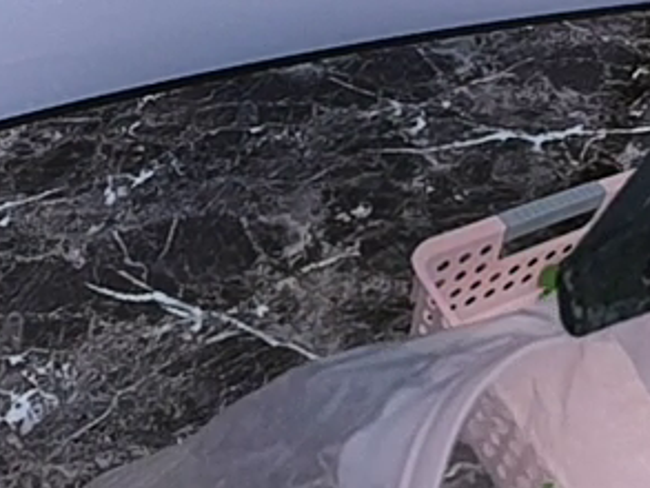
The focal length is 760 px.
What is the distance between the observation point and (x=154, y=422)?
0.42 m

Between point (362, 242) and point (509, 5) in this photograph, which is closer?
point (362, 242)

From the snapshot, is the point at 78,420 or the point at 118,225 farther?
the point at 118,225

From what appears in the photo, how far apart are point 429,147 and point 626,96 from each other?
22.0 centimetres

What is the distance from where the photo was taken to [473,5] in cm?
71.1

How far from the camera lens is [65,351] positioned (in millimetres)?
442

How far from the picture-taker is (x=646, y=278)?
0.363 feet

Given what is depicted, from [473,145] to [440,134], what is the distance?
0.03 meters

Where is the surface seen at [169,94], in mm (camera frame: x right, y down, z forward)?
(-126, -119, 597)

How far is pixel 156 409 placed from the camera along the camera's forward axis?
42.4 centimetres

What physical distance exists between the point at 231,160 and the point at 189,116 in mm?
59

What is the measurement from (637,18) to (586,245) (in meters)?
0.76

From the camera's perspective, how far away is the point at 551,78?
659mm

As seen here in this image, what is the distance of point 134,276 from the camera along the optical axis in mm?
482

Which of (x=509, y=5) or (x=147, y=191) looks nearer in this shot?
(x=147, y=191)

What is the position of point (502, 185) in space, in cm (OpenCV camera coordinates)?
(13.4, -4.4, 56.3)

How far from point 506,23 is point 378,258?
33.4 cm

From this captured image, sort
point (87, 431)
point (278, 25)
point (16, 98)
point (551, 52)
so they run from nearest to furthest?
point (87, 431), point (16, 98), point (278, 25), point (551, 52)

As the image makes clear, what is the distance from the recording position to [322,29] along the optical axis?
66.2 cm

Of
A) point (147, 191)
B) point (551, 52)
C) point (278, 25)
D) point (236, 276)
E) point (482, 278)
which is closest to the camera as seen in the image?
point (482, 278)

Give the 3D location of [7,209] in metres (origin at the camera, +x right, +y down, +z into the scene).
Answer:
(-0.225, -0.023, 0.508)

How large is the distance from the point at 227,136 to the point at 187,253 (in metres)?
0.12

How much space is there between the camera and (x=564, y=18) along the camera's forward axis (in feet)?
2.38
